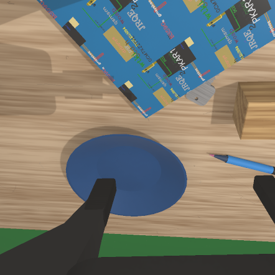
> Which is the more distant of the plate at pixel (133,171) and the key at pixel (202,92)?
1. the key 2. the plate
2.
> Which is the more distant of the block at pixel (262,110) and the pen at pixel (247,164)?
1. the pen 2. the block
1.
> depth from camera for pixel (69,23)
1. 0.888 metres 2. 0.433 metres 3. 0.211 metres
3.
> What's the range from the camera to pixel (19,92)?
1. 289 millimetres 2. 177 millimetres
1.
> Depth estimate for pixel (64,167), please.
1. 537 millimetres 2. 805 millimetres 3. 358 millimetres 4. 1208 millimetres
3.
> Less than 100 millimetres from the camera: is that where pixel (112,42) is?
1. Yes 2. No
2.
